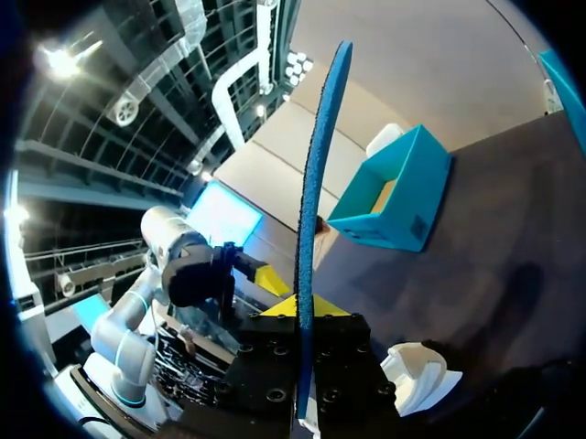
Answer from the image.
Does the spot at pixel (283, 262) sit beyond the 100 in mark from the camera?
no
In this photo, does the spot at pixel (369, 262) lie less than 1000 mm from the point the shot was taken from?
yes
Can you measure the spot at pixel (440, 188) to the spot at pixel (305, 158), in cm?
198.0
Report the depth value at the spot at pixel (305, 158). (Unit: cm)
220.9
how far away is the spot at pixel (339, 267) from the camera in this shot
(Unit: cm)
71.3
